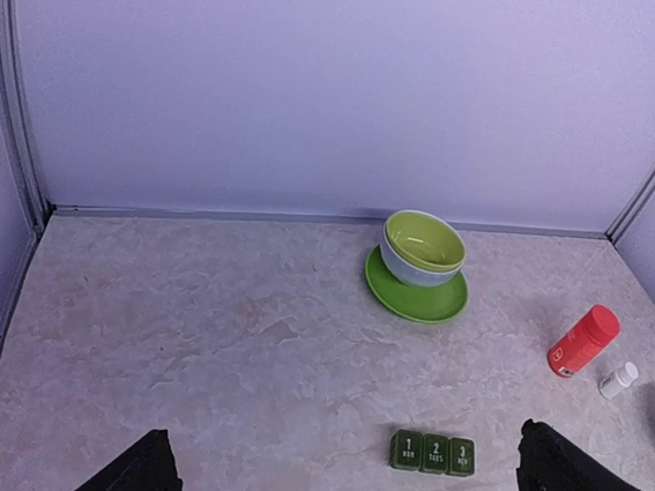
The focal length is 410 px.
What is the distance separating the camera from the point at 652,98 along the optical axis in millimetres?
571

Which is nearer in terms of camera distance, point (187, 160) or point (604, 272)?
point (187, 160)

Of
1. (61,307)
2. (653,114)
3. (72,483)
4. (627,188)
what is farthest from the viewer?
(627,188)

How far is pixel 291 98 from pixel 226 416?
1.256ft

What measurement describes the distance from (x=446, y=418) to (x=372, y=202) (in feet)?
1.179

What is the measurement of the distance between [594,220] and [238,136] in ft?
2.570

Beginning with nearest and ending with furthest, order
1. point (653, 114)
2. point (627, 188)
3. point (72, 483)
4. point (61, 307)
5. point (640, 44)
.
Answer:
point (72, 483) → point (61, 307) → point (640, 44) → point (653, 114) → point (627, 188)

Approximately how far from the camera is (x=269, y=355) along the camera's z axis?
1.428 ft

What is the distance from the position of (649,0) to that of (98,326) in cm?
91.9

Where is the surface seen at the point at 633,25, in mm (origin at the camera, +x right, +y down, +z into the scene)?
(492, -362, 462)

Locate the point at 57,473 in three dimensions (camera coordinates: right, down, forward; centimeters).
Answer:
(-25.6, 21.1, 28.2)

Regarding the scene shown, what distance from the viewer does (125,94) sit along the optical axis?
1.467 feet

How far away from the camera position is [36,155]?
46.9 cm

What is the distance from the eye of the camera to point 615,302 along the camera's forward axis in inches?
25.16

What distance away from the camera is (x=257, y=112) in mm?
507

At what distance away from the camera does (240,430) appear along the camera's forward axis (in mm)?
367

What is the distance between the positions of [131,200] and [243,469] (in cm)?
41.6

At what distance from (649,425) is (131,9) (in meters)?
0.900

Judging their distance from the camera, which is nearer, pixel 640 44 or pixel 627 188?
pixel 640 44

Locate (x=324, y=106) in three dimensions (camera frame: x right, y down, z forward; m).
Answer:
(-0.005, -0.182, 0.517)

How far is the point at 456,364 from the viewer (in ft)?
1.562

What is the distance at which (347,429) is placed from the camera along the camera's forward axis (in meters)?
0.390

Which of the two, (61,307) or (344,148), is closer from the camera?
(61,307)
